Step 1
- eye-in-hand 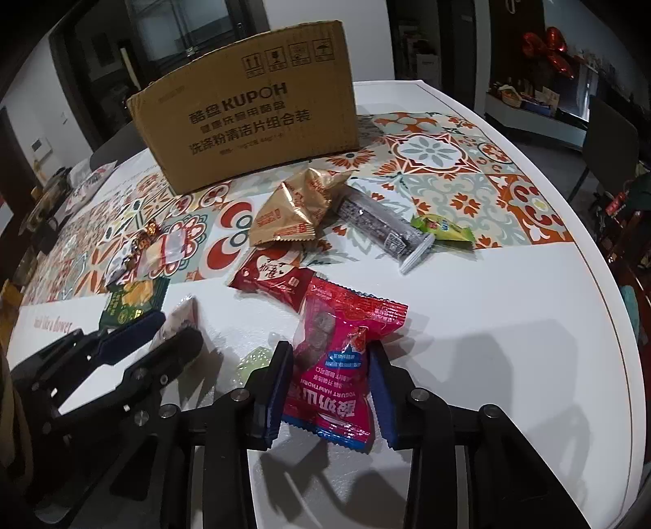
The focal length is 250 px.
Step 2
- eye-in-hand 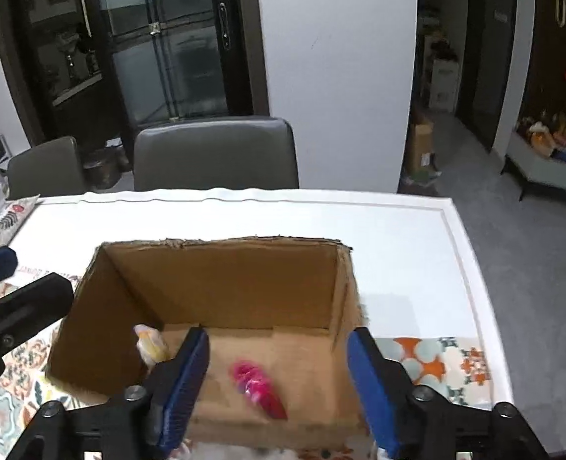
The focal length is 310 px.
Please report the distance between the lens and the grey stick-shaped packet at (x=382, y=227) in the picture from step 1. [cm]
16.2

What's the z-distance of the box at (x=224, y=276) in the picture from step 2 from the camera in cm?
28.6

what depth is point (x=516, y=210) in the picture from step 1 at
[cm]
17.4

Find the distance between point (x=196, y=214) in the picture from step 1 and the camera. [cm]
24.3

